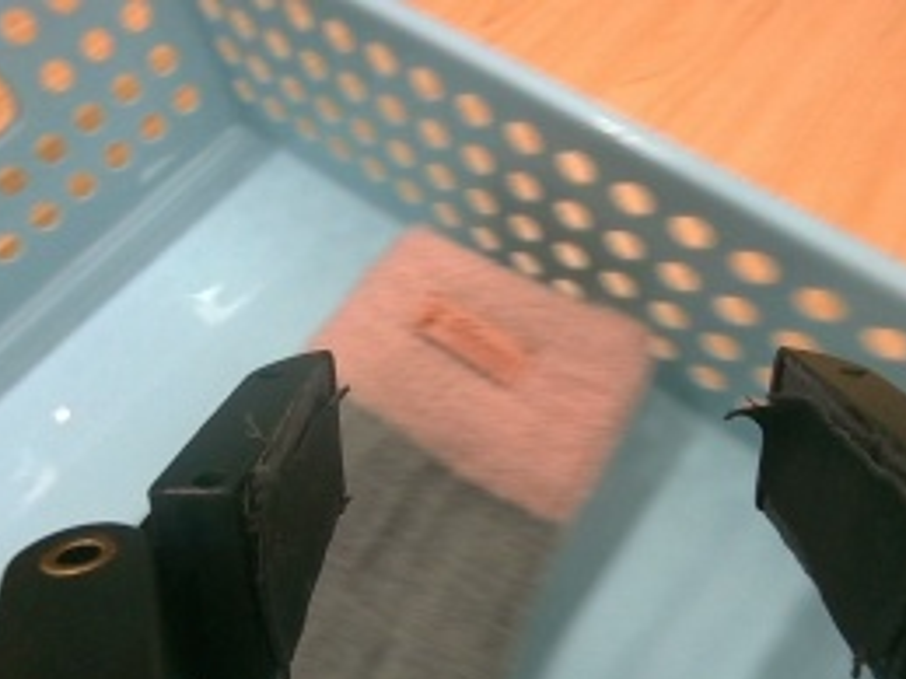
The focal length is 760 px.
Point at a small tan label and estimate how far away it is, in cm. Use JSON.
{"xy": [456, 327], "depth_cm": 18.9}
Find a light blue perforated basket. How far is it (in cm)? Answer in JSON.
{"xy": [239, 134], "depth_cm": 26.6}
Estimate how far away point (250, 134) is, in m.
0.27
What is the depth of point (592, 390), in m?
0.18
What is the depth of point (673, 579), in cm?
20.0
